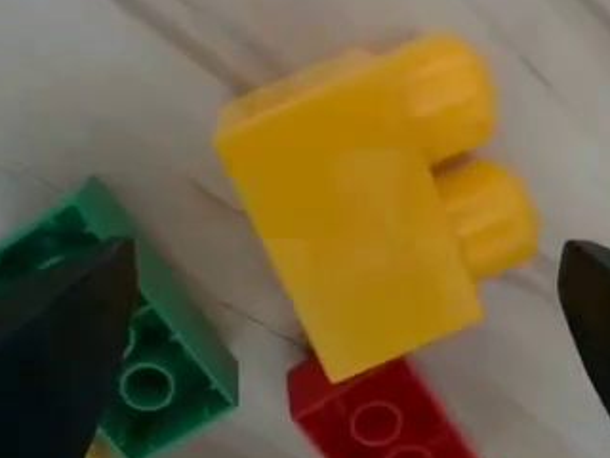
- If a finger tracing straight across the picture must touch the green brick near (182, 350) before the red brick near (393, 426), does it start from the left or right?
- left
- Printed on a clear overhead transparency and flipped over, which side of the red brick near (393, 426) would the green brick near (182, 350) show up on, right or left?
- right
